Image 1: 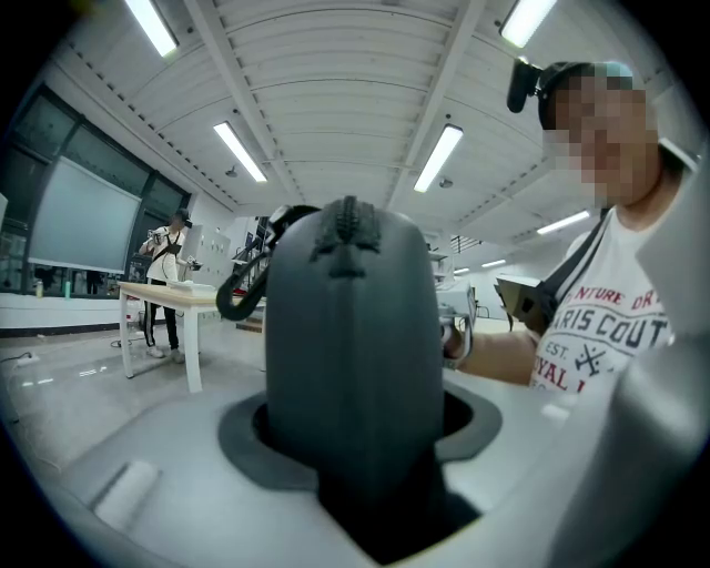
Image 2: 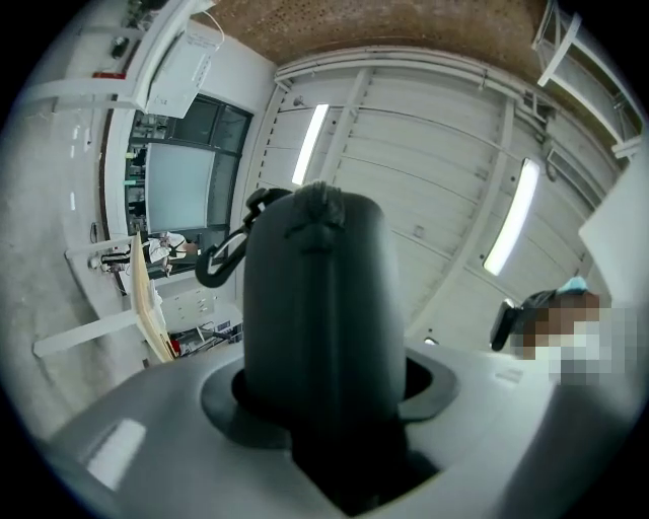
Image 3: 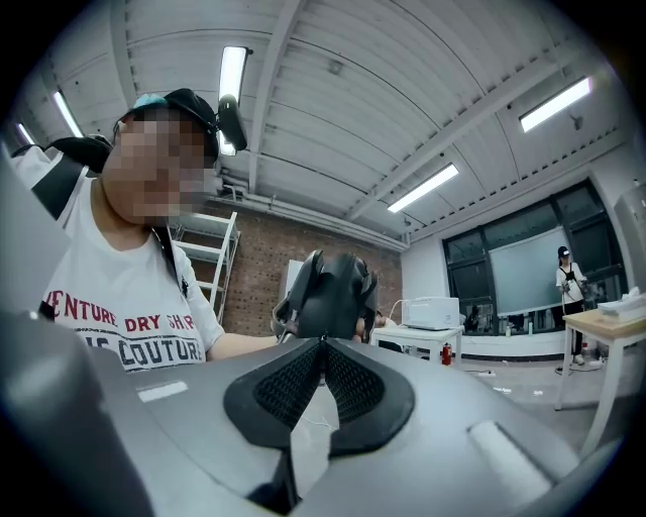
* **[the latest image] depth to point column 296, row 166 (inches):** 80.5
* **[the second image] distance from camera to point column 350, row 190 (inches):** 74.8
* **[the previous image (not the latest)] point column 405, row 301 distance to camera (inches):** 72.4
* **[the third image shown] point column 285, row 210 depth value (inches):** 101.1
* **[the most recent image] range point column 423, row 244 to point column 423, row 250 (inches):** 6.0
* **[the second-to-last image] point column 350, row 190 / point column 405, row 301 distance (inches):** 64.6
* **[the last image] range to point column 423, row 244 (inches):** 129.0
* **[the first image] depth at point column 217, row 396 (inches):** 1.8
